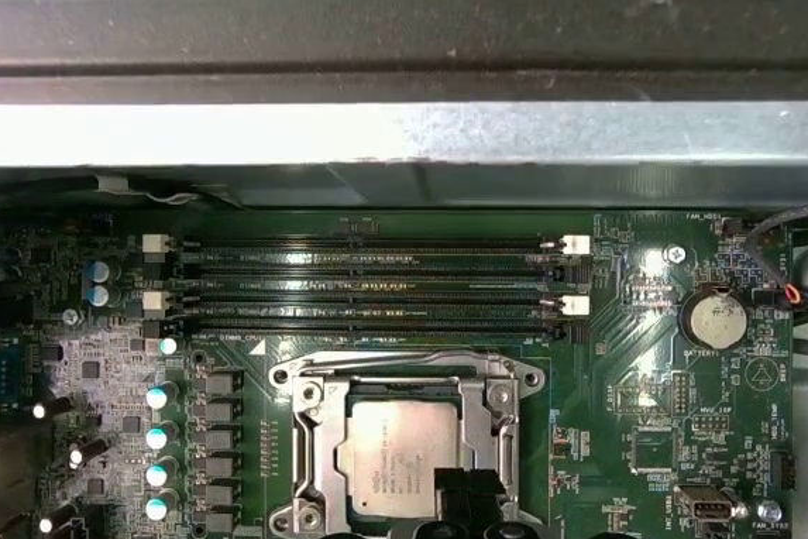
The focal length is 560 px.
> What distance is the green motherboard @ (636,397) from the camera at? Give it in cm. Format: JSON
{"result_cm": 20.6}
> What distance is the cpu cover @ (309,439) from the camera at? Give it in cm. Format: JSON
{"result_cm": 20.6}
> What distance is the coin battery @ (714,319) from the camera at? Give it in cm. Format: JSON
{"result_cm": 19.9}
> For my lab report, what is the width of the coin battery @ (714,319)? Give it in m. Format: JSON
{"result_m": 0.023}
